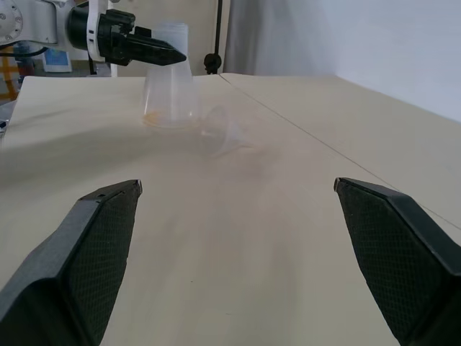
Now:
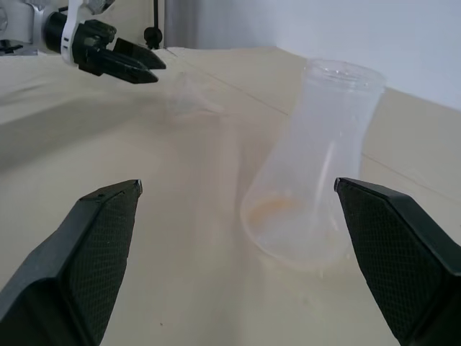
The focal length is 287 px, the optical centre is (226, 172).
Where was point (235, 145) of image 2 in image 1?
[273, 176]
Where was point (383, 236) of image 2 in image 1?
on the gripper
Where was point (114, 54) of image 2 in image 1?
moved
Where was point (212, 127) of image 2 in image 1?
[251, 155]
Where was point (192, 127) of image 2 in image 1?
[231, 154]
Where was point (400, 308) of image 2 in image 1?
on the gripper
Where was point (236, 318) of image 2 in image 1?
out of view
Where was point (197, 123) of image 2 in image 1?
[236, 150]
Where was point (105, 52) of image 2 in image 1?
moved
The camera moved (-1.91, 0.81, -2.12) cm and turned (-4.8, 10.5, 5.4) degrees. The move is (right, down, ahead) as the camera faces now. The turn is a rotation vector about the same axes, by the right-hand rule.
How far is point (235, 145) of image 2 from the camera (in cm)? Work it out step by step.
In image 1: (273, 176)
Lens distortion: small
Without the rotation = (273, 176) rotated by (4.8, -10.5, -5.4) degrees = (219, 150)
Disparity in x = 219 - 235 = -16 px
Pixels from centre = 219 - 226 = -7 px
Depth = (focal length · move right - pixels from centre · move ahead) / disparity = (287 · (-1.91) - (-7) · (-2.12)) / (-16) = (-548.17 - 14.84) / (-16) = -563.01 / (-16) = 35.2 cm
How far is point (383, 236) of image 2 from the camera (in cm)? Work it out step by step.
In image 1: it moves with the camera, so can't triangulate
Depth by eye ≈ 7.4 cm
